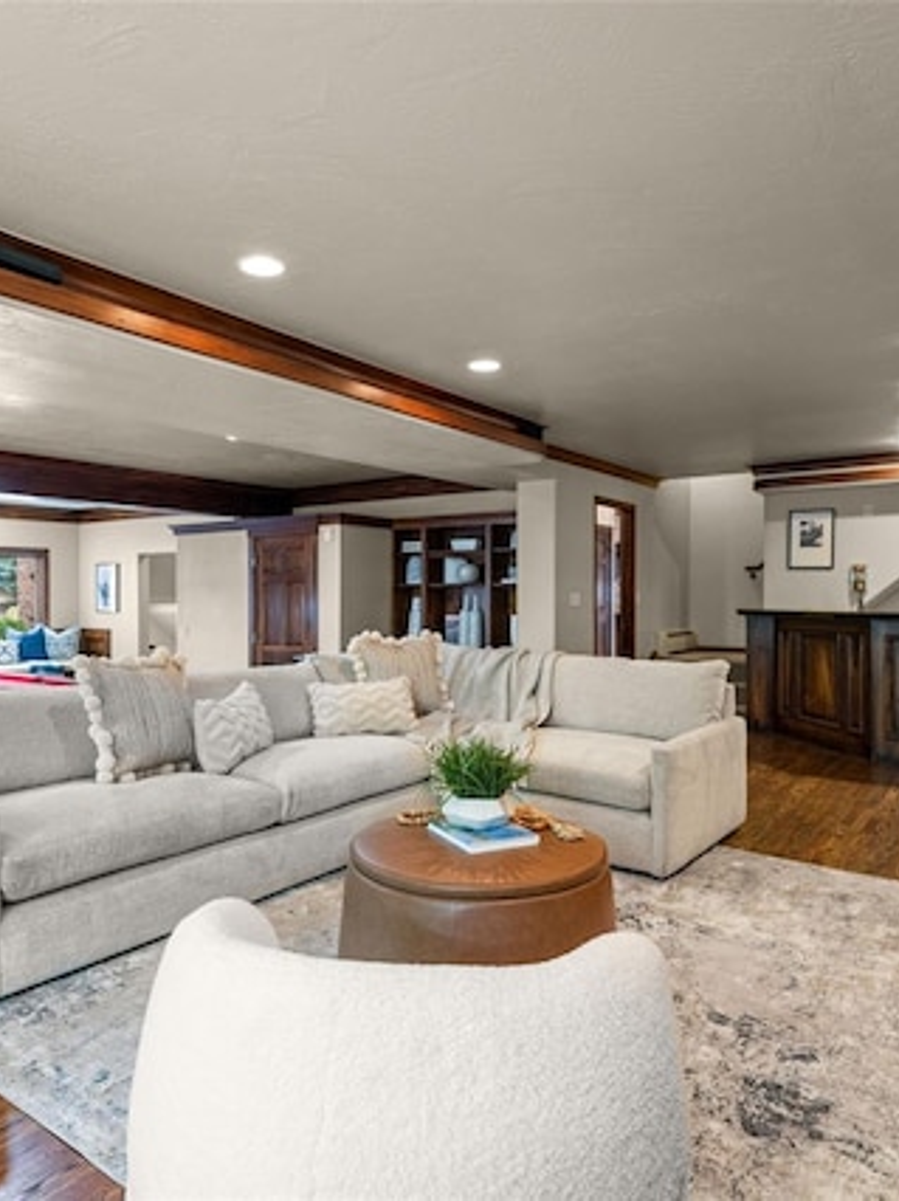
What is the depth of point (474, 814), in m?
2.57
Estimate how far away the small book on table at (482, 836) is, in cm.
254.1
